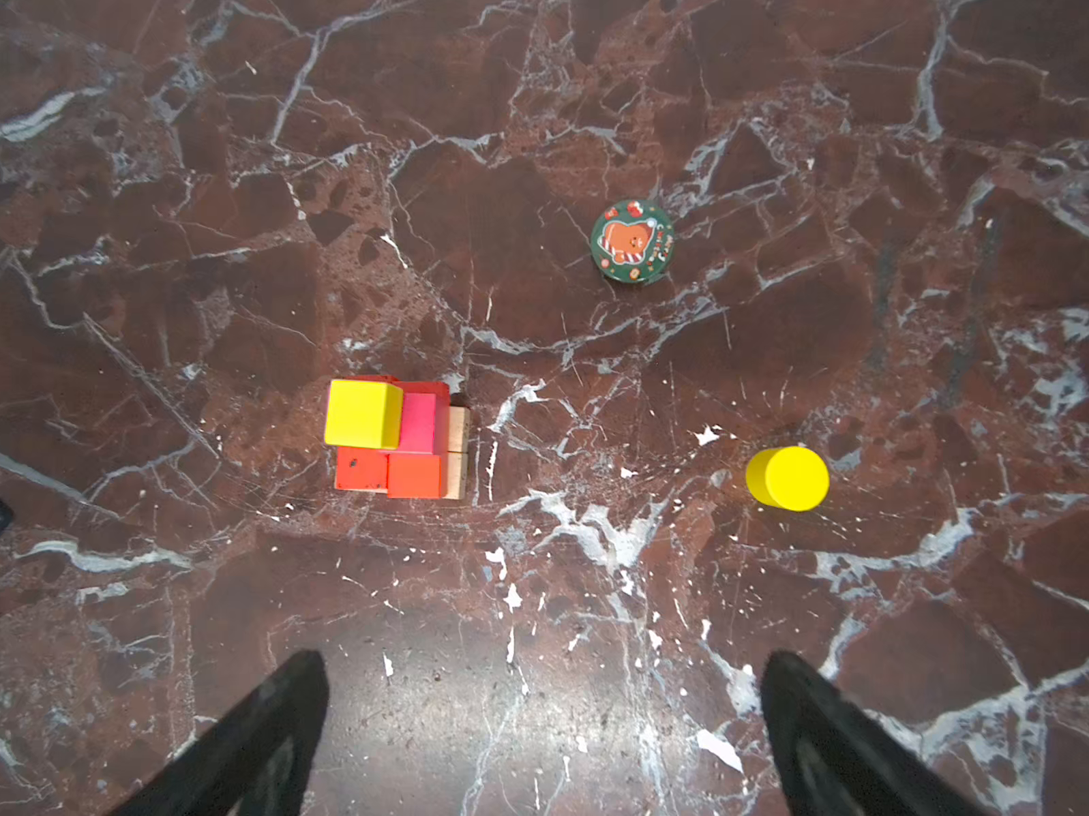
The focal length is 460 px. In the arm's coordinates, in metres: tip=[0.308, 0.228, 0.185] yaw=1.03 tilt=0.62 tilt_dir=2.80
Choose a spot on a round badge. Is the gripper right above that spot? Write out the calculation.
Round badge: at (631, 240)
Where the gripper would land: (577, 546)
Offset right in the picture ~ 0.036 m
Offset up in the picture ~ 0.167 m
Picture right, in the arm's axes = (cos(yaw), sin(yaw)) = (cos(1.03), sin(1.03)) = (0.515, 0.857)
Picture up, in the arm's axes = (-sin(yaw), cos(yaw)) = (-0.857, 0.515)
Move = offset right * picture right + offset up * picture up = 0.036 * (0.515, 0.857) + 0.167 * (-0.857, 0.515) = (-0.125, 0.117) m
New position = tip + move = (0.308, 0.228) + (-0.125, 0.117) = (0.183, 0.345) m
Length of the move = sqrt((-0.125)**2 + 0.117**2) = 0.171 m
Lined up (within 0.02 m)? 0.171 >= 0.02, so no
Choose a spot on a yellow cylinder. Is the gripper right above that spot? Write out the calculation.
Yellow cylinder: at (785, 473)
Where the gripper would land: (577, 546)
Offset right in the picture ~ 0.106 m
Offset up in the picture ~ 0.038 m
Picture right, in the arm's axes = (cos(yaw), sin(yaw)) = (cos(1.03), sin(1.03)) = (0.515, 0.857)
Picture up, in the arm's axes = (-sin(yaw), cos(yaw)) = (-0.857, 0.515)
Move = offset right * picture right + offset up * picture up = 0.106 * (0.515, 0.857) + 0.038 * (-0.857, 0.515) = (0.022, 0.110) m
New position = tip + move = (0.308, 0.228) + (0.022, 0.110) = (0.330, 0.338) m
Length of the move = sqrt(0.022**2 + 0.110**2) = 0.112 m
Lined up (within 0.02 m)? 0.112 >= 0.02, so no
